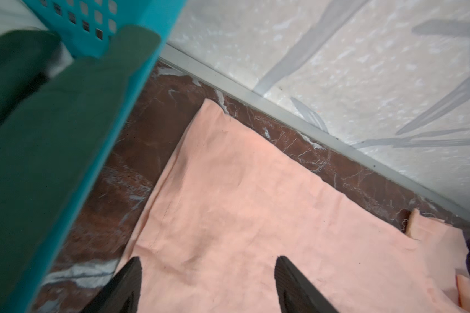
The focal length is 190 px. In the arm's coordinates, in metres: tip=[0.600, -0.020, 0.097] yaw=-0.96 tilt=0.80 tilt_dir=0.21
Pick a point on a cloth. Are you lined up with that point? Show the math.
Cloth: pixel (238, 207)
Where the gripper would land if lowered vertically: (173, 245)
Gap right in the image ≈ 0.068 m
Gap up in the image ≈ 0.031 m
Image right, in the arm's axes = (cos(yaw), sin(yaw)) = (cos(-0.96), sin(-0.96)) = (0.574, -0.819)
Image up, in the arm's axes = (-sin(yaw), cos(yaw)) = (0.819, 0.574)
Move = gap right * image right + gap up * image up = 0.068 * (0.574, -0.819) + 0.031 * (0.819, 0.574) = (0.064, -0.038) m
Target = tip + move = (0.600, -0.020) + (0.064, -0.038) = (0.664, -0.058) m
Length of the move = sqrt(0.064^2 + (-0.038)^2) = 0.074 m
Lined up (within 0.02 m)? 0.074 >= 0.02, so no
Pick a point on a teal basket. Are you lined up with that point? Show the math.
Teal basket: pixel (85, 19)
Where the gripper would land if lowered vertically: (173, 245)
Gap right in the image ≈ -0.081 m
Gap up in the image ≈ 0.158 m
Image right, in the arm's axes = (cos(yaw), sin(yaw)) = (cos(-0.96), sin(-0.96)) = (0.574, -0.819)
Image up, in the arm's axes = (-sin(yaw), cos(yaw)) = (0.819, 0.574)
Move = gap right * image right + gap up * image up = -0.081 * (0.574, -0.819) + 0.158 * (0.819, 0.574) = (0.083, 0.157) m
Target = tip + move = (0.600, -0.020) + (0.083, 0.157) = (0.683, 0.137) m
Length of the move = sqrt(0.083^2 + 0.157^2) = 0.178 m
Lined up (within 0.02 m)? 0.178 >= 0.02, so no
